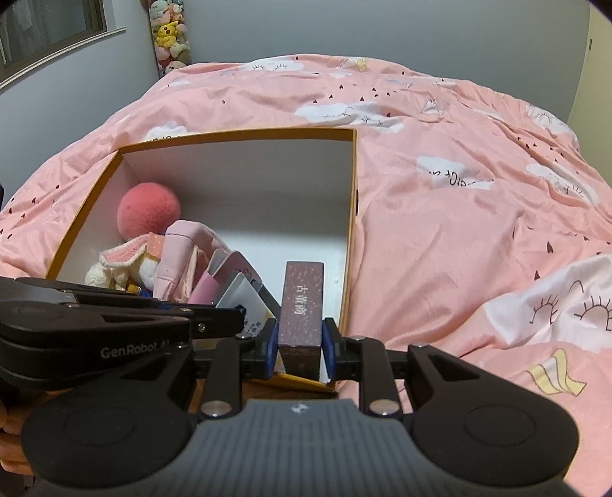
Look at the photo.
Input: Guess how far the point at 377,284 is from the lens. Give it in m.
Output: 0.264 metres
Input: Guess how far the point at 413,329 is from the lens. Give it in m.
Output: 0.229 metres
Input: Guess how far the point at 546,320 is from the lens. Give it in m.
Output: 0.199 metres
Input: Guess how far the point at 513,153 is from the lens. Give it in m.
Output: 0.500 metres
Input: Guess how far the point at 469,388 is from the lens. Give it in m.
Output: 0.059 metres
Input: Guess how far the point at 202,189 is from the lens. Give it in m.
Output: 0.338 metres
